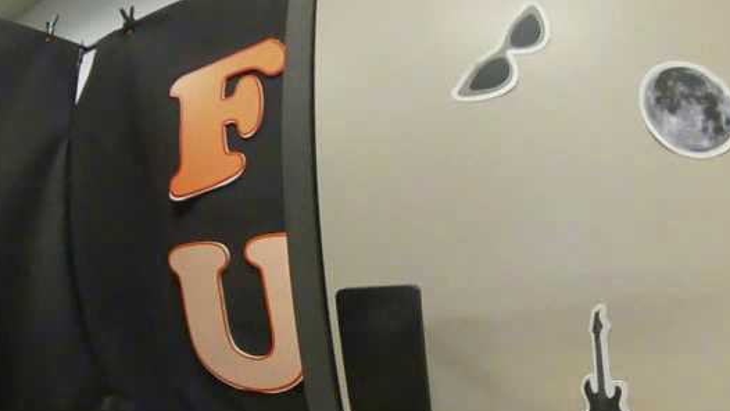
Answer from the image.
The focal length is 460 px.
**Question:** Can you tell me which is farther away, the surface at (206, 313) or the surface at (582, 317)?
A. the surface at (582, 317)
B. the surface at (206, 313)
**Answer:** B

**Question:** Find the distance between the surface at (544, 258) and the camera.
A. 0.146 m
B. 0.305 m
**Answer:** A

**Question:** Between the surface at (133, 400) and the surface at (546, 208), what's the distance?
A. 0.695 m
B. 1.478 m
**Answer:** A

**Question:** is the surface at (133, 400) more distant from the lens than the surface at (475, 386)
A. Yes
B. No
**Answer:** A

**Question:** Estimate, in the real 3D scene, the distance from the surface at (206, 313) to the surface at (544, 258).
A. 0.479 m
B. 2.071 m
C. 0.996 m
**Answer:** A

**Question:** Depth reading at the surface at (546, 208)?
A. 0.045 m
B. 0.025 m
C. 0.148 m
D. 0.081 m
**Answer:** C

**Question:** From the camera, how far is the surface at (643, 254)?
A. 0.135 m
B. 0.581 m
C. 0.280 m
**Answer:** A

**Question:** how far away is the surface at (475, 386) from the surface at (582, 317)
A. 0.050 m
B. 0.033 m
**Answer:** A

